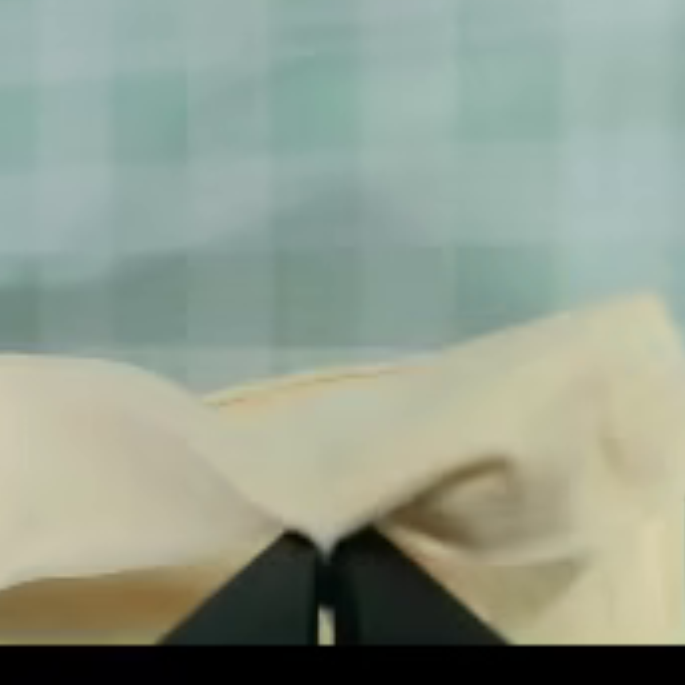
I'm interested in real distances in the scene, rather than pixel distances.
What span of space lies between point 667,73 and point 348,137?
0.411 ft

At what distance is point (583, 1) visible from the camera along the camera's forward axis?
35.5 cm

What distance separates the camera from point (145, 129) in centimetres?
41.6

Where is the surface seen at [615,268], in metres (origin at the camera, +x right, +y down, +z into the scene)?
(0.104, -0.028, 0.351)

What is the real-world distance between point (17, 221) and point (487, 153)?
0.745ft

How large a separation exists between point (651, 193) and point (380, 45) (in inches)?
4.92

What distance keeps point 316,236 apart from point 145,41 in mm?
123

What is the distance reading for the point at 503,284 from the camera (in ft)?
1.20

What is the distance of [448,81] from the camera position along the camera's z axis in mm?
372

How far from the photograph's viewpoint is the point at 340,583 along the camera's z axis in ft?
0.57

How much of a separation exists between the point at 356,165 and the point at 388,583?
0.26m

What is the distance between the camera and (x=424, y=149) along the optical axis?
375 millimetres

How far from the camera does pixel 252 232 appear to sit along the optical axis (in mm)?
400

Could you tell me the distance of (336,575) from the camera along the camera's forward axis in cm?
17.8

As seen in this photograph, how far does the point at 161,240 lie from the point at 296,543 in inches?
10.50

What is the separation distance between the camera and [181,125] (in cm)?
41.0

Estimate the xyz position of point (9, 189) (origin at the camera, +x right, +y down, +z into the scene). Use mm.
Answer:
(-161, -74, 441)

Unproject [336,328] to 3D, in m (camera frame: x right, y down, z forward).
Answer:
(-0.003, -0.006, 0.388)
